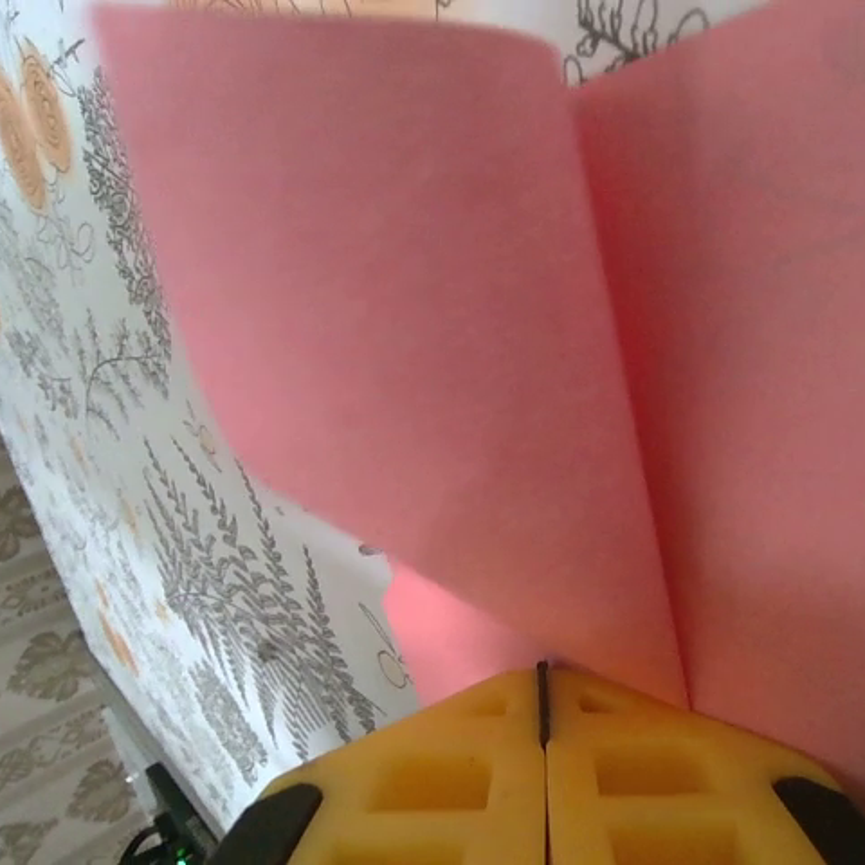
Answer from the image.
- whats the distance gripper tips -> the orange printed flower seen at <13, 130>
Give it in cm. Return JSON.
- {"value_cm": 22}
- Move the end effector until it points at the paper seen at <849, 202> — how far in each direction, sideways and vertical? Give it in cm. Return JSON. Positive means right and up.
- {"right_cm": 2, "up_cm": 7}
